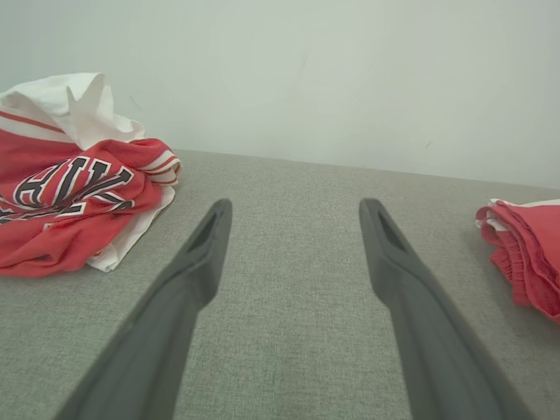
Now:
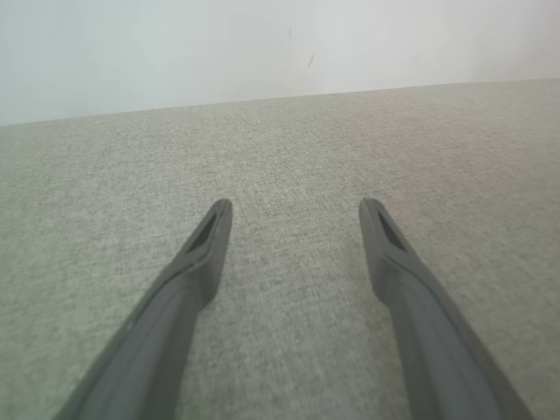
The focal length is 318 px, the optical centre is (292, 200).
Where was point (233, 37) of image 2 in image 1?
[380, 132]
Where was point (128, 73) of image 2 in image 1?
[310, 141]
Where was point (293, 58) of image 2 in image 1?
[417, 151]
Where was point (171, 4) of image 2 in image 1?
[349, 108]
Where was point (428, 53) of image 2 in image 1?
[525, 165]
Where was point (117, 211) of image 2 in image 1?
[341, 219]
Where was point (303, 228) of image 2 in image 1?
[411, 244]
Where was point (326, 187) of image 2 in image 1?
[423, 233]
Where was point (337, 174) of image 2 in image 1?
[429, 229]
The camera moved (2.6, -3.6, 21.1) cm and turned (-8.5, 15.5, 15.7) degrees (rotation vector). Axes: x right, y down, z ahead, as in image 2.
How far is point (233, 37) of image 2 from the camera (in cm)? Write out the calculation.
Same point in image 1: (380, 132)
Lens distortion: small
With the camera's turn undone = (380, 132) rotated by (8.5, -15.5, -15.7) degrees = (266, 74)
Shift in y = 74 - 37 = 37 px
Pixels from centre = 74 - 200 = -126 px
Depth = (focal length * move down - pixels from centre * move ahead) / shift = (318 * (-3.6) - (-126) * 21.1) / 37 = (-1144.8 - (-2658.6)) / 37 = 1513.8 / 37 = 40.9 cm
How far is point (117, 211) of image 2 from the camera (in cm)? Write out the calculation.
Same point in image 1: (341, 219)
Lens distortion: small
With the camera's turn undone = (341, 219) rotated by (8.5, -15.5, -15.7) degrees = (252, 170)
Shift in x = 252 - 117 = 135 px
Pixels from centre = 252 - 292 = -40 px
Depth = (focal length * move right - pixels from centre * move ahead) / shift = (318 * 2.6 - (-40) * 21.1) / 135 = (826.8 - (-844)) / 135 = 1670.8 / 135 = 12.4 cm
